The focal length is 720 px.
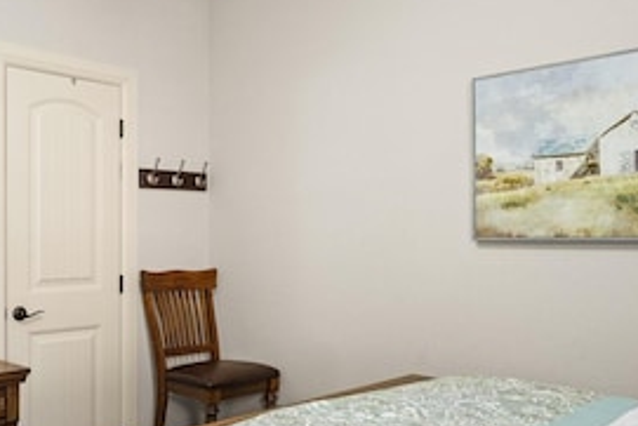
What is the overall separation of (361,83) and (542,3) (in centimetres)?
86

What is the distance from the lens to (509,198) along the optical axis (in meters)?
2.94

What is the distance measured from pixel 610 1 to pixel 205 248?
2359 millimetres

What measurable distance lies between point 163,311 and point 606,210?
7.20ft

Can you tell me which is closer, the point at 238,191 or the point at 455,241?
the point at 455,241

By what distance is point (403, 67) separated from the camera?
3.30m

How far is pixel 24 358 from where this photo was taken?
3.21 m

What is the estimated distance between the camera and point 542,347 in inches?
113

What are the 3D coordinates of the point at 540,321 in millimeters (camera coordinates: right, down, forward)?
(838, 423, 2880)

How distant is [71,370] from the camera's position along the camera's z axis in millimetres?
3420

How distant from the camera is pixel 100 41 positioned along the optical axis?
3.59m

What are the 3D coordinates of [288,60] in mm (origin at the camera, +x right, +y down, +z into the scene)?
(-173, -784, 3735)

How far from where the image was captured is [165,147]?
12.8ft

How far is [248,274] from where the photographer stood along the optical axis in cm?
388

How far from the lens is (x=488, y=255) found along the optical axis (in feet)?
9.89

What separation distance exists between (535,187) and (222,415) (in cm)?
209

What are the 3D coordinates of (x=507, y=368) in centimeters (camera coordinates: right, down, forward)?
(74, 62, 295)

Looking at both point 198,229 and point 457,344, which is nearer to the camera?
point 457,344

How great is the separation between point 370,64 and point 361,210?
68cm

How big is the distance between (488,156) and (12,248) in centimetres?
213

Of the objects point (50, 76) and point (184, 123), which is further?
point (184, 123)
